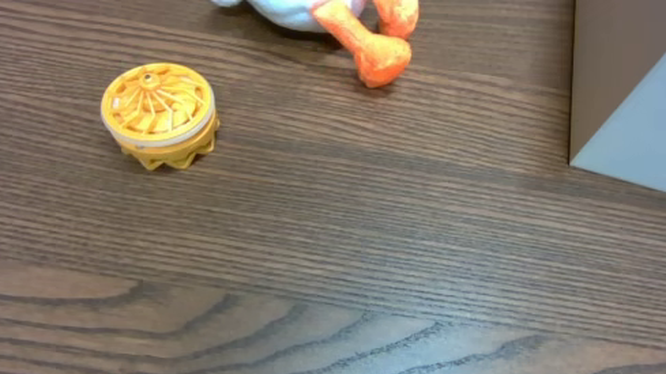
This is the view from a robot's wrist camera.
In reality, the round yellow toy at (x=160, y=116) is 2.0 inches wide.
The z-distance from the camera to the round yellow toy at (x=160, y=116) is 7.9 inches.
